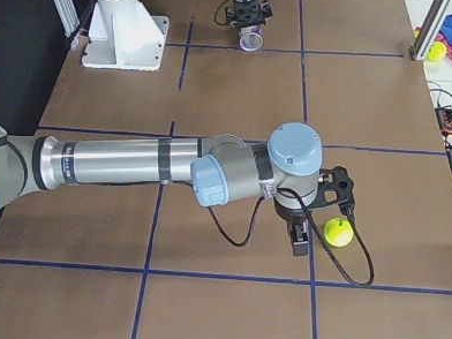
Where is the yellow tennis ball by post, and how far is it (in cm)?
(437, 50), 154.4 cm
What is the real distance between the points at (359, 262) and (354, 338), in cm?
17.8
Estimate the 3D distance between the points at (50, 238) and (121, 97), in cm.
48.7
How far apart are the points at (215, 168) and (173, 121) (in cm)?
70.1
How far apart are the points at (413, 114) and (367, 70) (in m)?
0.216
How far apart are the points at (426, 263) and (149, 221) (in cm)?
69.1
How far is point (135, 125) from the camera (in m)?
1.273
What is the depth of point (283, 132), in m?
0.605
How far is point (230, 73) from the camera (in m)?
1.402
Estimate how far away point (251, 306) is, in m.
0.977
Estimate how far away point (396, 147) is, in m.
1.232
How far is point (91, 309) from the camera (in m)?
0.975
